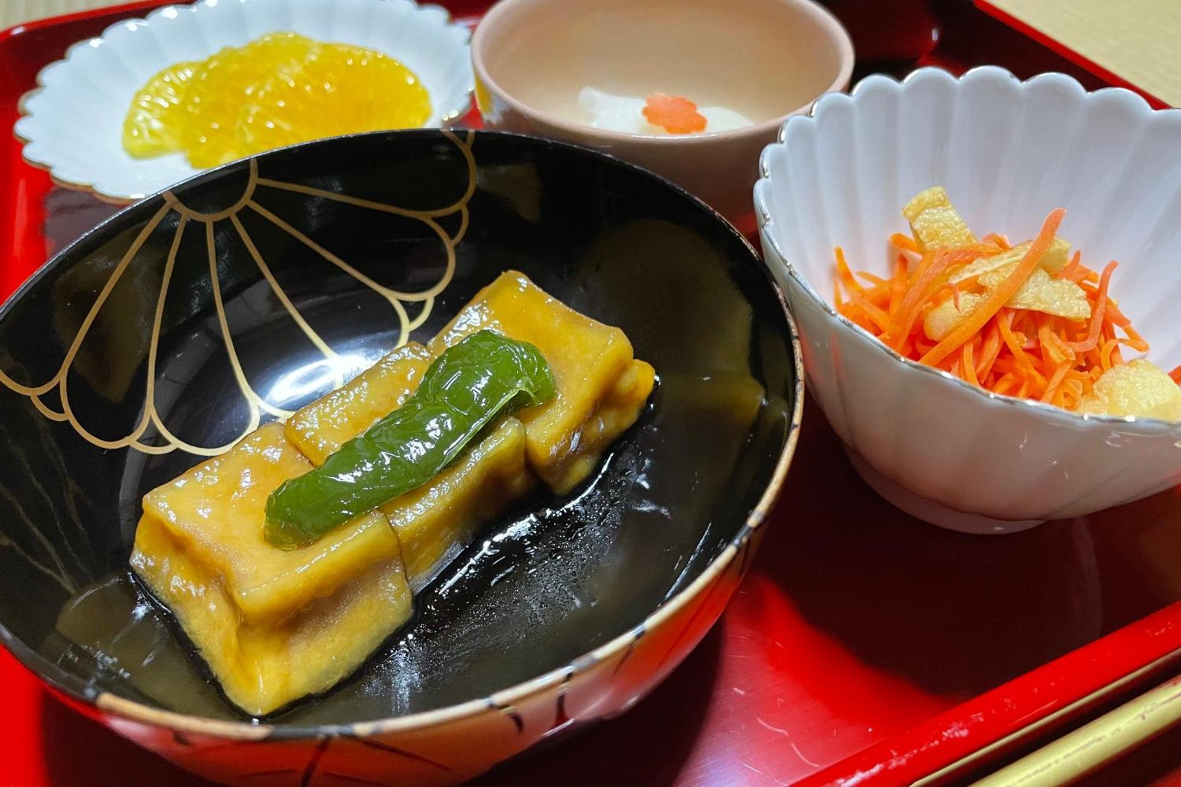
[INFO] closer to camera (the surface at [105, 323] vs the surface at [279, 615]): surface at [279, 615]
[INFO] depth at the green shishito pepper (metres): 0.149
[INFO] sensor-to-surface at [578, 352] distance (metres): 0.164
